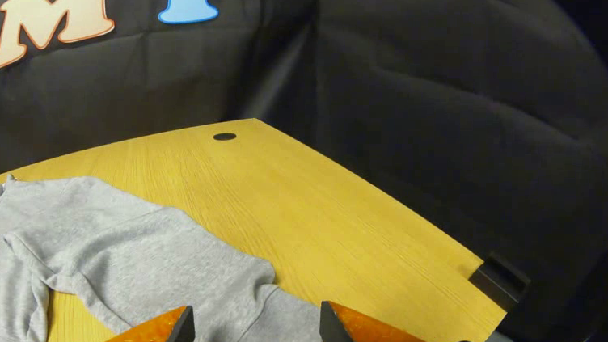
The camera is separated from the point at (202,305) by 17.9 cm.
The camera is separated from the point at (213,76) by 70.8 cm.
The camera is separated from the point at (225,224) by 30.2 cm.
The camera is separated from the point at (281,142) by 60.6 cm.
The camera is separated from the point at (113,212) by 27.8 cm.
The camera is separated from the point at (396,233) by 31.2 cm.
